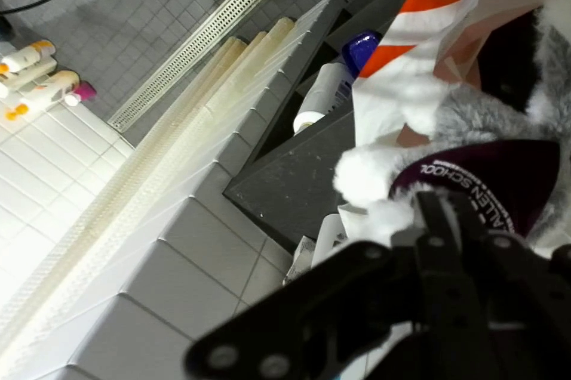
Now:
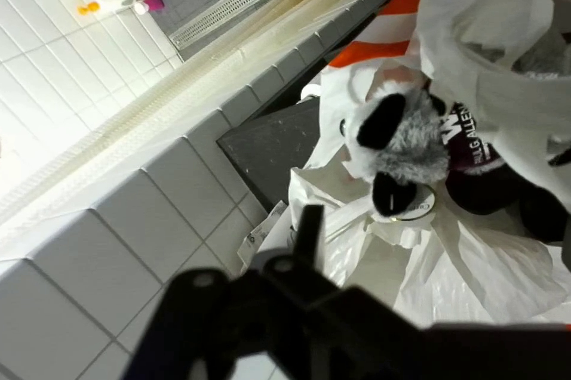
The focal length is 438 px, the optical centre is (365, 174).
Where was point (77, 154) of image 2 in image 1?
[64, 253]
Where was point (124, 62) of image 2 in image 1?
[67, 159]
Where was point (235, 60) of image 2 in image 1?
[203, 117]
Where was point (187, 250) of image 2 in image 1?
[227, 311]
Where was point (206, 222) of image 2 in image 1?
[236, 278]
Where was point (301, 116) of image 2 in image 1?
[314, 140]
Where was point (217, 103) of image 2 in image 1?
[210, 157]
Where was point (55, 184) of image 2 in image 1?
[53, 289]
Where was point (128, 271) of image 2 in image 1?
[176, 350]
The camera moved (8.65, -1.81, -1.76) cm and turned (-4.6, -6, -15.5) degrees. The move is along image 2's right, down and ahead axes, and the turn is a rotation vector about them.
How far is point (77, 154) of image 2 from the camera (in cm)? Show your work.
In image 1: (64, 253)
Lens distortion: small
Corrected for the turn = (64, 253) rotated by (4.6, 6, 15.5) degrees = (123, 142)
Disparity in x = 123 - 77 = 46 px
Pixels from centre = 123 - 365 = -242 px
Depth = (focal length · move right - pixels from centre · move ahead) / disparity = (438 · 8.65 - (-242) · (-1.76)) / 46 = (3788.7 - 425.92) / 46 = 3362.78 / 46 = 73.1 cm
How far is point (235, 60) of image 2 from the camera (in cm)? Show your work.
In image 1: (203, 117)
Lens distortion: small
Corrected for the turn = (203, 117) rotated by (4.6, 6, 15.5) degrees = (276, 49)
Disparity in x = 276 - 235 = 41 px
Pixels from centre = 276 - 365 = -89 px
Depth = (focal length · move right - pixels from centre · move ahead) / disparity = (438 · 8.65 - (-89) · (-1.76)) / 41 = (3788.7 - 156.64) / 41 = 3632.06 / 41 = 88.6 cm
